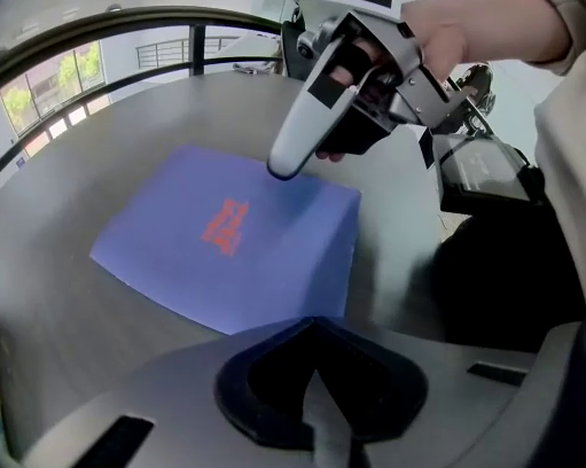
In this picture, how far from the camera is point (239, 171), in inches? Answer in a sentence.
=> Looking through the camera, point (239, 171) is about 6.6 in away.
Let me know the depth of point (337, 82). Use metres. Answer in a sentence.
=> Looking through the camera, point (337, 82) is about 0.084 m away.
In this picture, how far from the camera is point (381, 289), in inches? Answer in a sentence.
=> Point (381, 289) is at a depth of 5.4 in.
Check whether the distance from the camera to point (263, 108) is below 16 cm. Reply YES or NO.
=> NO
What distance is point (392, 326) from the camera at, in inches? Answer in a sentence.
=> From where the picture was taken, point (392, 326) is about 4.7 in away.
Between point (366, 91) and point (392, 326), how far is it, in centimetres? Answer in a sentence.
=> The real-world distance between point (392, 326) and point (366, 91) is approximately 20.1 cm.
